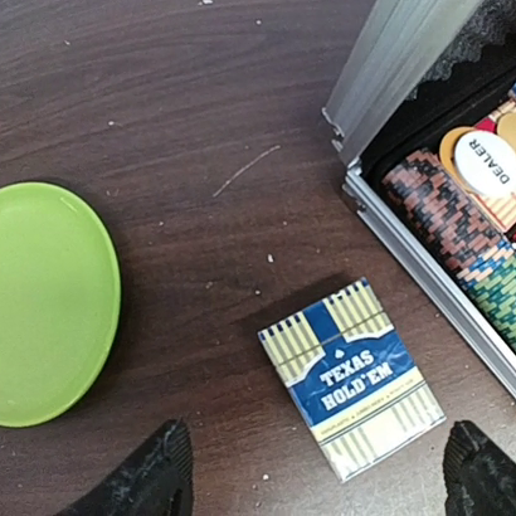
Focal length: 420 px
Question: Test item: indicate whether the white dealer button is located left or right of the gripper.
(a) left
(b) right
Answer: (b) right

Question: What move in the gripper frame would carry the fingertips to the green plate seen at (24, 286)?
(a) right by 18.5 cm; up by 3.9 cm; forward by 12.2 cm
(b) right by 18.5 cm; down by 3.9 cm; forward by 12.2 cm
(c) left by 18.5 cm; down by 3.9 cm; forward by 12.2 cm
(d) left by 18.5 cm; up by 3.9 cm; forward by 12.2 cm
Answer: (c) left by 18.5 cm; down by 3.9 cm; forward by 12.2 cm

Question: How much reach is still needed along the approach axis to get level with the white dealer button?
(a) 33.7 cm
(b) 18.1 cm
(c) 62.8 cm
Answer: (b) 18.1 cm

